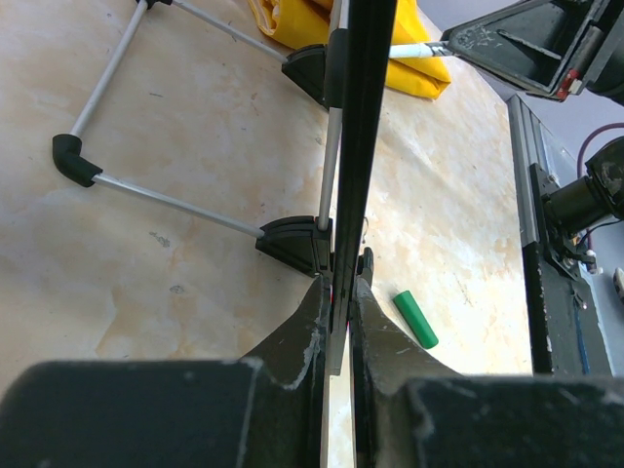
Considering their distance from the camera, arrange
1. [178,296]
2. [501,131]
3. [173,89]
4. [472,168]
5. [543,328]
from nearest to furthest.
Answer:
[178,296], [173,89], [543,328], [472,168], [501,131]

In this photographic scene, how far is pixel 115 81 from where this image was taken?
22.7 cm

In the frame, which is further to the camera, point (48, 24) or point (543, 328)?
point (543, 328)

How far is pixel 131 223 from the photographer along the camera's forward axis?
0.640ft

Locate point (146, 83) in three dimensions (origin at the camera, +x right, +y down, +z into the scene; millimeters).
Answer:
(-91, -84, 239)

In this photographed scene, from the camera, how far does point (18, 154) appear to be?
18.0 centimetres

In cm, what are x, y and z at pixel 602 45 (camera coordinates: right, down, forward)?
(19.5, -12.7, 26.7)

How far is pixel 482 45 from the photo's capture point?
0.282 metres

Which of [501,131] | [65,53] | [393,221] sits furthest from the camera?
[501,131]

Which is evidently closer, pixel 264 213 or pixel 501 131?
pixel 264 213

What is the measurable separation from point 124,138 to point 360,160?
0.171m

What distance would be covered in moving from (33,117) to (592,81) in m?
0.331

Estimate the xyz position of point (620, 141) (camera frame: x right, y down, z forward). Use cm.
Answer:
(35.4, -10.6, 45.5)

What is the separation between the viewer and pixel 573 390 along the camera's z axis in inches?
1.36

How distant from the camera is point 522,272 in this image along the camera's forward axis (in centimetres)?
42.7

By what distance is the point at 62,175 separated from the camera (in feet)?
0.614

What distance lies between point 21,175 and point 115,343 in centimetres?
7.8

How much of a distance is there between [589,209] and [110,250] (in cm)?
53.1

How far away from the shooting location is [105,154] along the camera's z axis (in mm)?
204

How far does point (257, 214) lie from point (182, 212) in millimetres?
45

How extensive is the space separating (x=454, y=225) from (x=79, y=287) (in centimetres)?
31.2

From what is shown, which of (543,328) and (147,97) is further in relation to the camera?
(543,328)

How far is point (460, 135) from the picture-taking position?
500 millimetres
